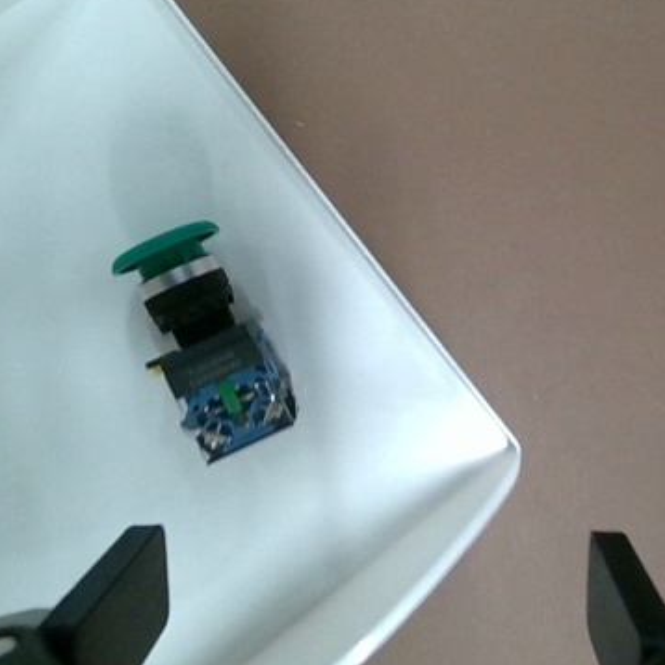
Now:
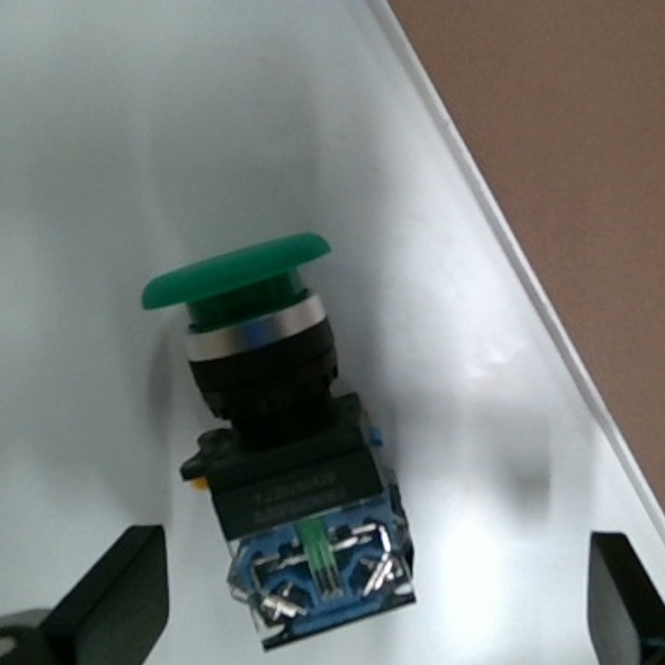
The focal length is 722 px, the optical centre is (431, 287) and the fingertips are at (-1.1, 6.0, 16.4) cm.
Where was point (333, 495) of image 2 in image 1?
[234, 365]
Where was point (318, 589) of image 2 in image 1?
[235, 425]
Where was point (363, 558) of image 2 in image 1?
[258, 404]
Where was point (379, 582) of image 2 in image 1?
[271, 417]
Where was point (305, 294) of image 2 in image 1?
[205, 254]
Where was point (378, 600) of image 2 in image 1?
[271, 426]
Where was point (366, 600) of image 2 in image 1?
[264, 427]
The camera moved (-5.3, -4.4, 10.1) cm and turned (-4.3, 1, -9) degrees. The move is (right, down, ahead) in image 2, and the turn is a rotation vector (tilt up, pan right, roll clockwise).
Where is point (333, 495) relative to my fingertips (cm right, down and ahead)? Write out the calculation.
In image 1: (234, 365)
Lens distortion: small
Corrected for the turn = (234, 365) rotated by (4.3, -1, 9) degrees = (216, 278)
Shift in y = 278 - 495 = -217 px
Pixels from centre = 278 - 287 = -9 px
Depth = (focal length * move down - pixels from centre * move ahead) / shift = (722 * (-4.4) - (-9) * 10.1) / (-217) = (-3176.8 - (-90.9)) / (-217) = -3085.9 / (-217) = 14.2 cm
Right of the camera = (x - centre x) * depth / focal length = (333 - 431) * 14.2 / 722 = -1.9 cm
Down from the camera = (y - centre y) * depth / focal length = (495 - 287) * 14.2 / 722 = 4.1 cm
From the fingertips = (right, down, depth) - fingertips = (-1.9, 4.1, 14.2) - (-1.1, 6.0, 16.4) = (-0.8, -1.9, -2.2) cm
If I closed now, would that point be between the fingertips? no
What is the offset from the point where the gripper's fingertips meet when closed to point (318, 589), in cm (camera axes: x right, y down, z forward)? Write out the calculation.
In image 1: (235, 425)
Lens distortion: small
Corrected for the turn = (235, 425) rotated by (4.3, -1, 9) degrees = (209, 337)
Shift in y = 337 - 589 = -252 px
Pixels from centre = 337 - 287 = 50 px
Depth = (focal length * move down - pixels from centre * move ahead) / shift = (722 * (-4.4) - 50 * 10.1) / (-252) = (-3176.8 - 505) / (-252) = -3681.8 / (-252) = 14.6 cm
Right of the camera = (x - centre x) * depth / focal length = (318 - 431) * 14.6 / 722 = -2.3 cm
Down from the camera = (y - centre y) * depth / focal length = (589 - 287) * 14.6 / 722 = 6.1 cm
From the fingertips = (right, down, depth) - fingertips = (-2.3, 6.1, 14.6) - (-1.1, 6.0, 16.4) = (-1.2, 0.1, -1.8) cm
If I closed now, would that point be between the fingertips? yes
